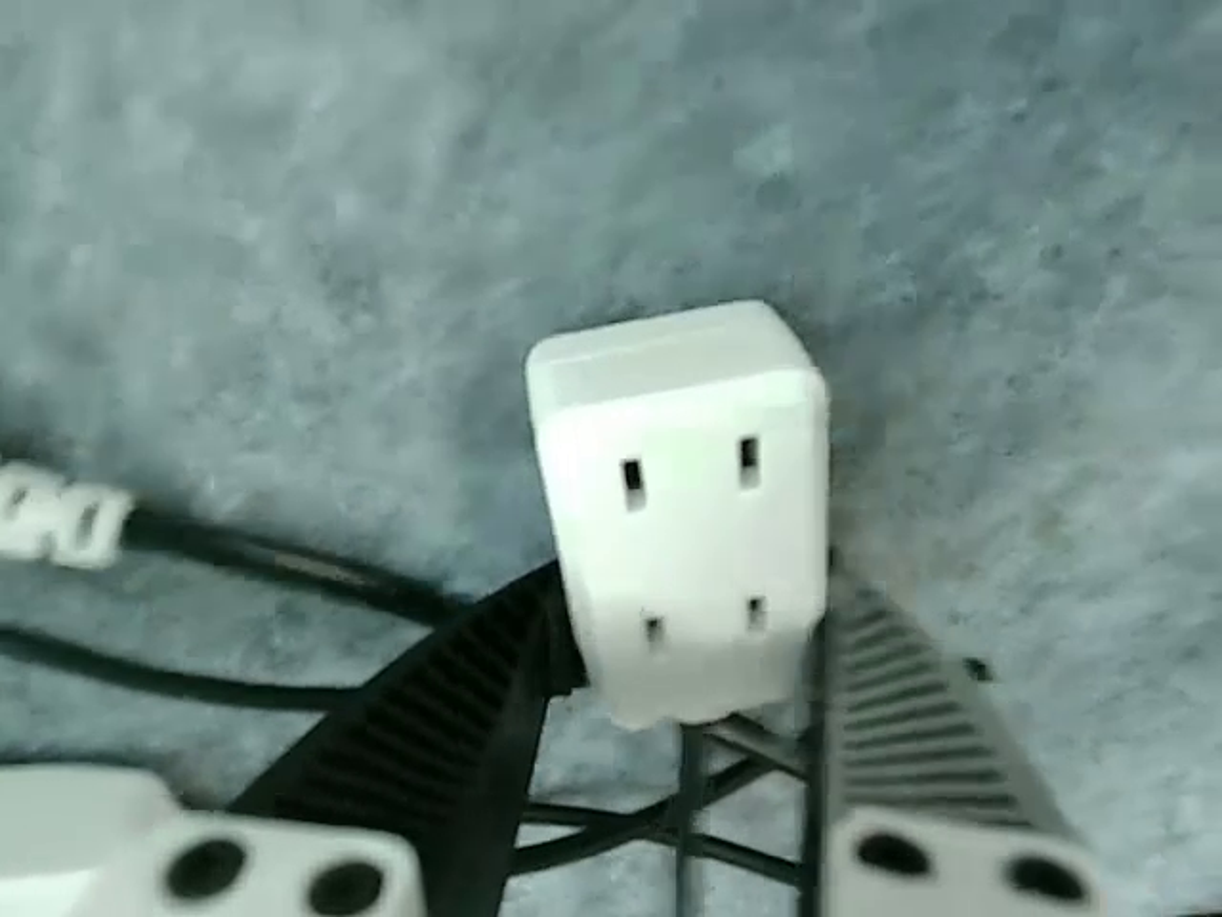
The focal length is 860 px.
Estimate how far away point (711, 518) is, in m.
0.093
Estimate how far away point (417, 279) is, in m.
0.094
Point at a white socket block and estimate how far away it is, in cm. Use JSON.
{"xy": [674, 497], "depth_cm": 9.0}
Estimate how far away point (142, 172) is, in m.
0.085
